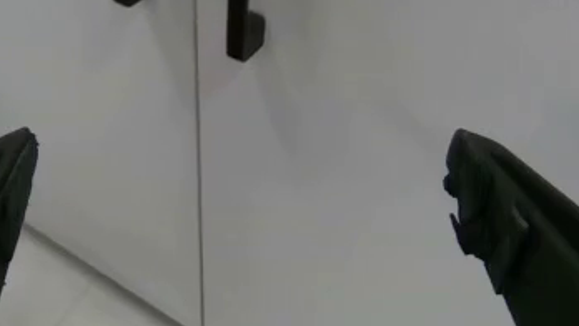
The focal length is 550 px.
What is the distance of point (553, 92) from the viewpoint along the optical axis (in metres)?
0.234

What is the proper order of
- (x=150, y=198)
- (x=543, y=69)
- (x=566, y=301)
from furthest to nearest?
1. (x=150, y=198)
2. (x=543, y=69)
3. (x=566, y=301)

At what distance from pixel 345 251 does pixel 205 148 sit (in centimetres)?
12.7

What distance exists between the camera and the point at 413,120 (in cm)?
28.1

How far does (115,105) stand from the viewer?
427mm

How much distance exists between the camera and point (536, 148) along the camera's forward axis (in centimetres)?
25.6

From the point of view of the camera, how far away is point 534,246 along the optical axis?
9.7 cm

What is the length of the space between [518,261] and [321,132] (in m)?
0.225

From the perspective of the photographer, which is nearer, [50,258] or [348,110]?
[348,110]

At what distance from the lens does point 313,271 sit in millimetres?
439

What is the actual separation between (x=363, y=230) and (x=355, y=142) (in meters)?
0.079

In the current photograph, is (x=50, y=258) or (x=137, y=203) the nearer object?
(x=137, y=203)

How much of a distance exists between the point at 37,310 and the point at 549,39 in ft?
2.400

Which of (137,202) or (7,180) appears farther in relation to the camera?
(137,202)

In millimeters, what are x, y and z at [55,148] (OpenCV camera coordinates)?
(-246, -15, 535)

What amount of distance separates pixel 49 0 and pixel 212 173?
17.9cm

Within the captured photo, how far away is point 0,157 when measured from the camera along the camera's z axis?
0.306 ft

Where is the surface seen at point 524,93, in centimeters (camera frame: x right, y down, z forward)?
(9.6, -2.9, 24.0)

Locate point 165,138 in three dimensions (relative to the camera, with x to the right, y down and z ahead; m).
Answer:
(-0.101, -0.019, 0.422)

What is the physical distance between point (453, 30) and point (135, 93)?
0.811 feet

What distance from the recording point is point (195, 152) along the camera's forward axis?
41.4cm

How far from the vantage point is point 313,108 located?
1.026ft

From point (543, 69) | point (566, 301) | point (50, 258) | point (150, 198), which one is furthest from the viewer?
point (50, 258)
